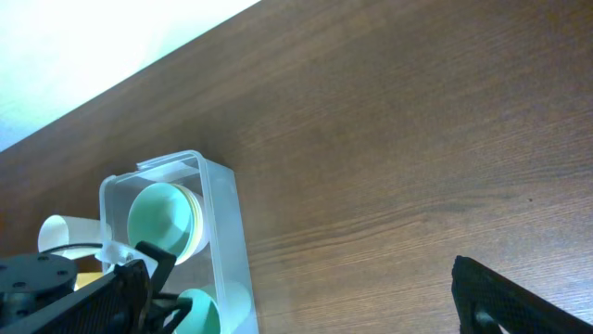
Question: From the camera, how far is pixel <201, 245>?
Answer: 434mm

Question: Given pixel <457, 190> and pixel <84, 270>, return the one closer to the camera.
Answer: Pixel <457, 190>

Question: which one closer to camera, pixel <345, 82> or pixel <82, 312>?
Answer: Pixel <82, 312>

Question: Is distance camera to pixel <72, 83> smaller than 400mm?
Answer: No

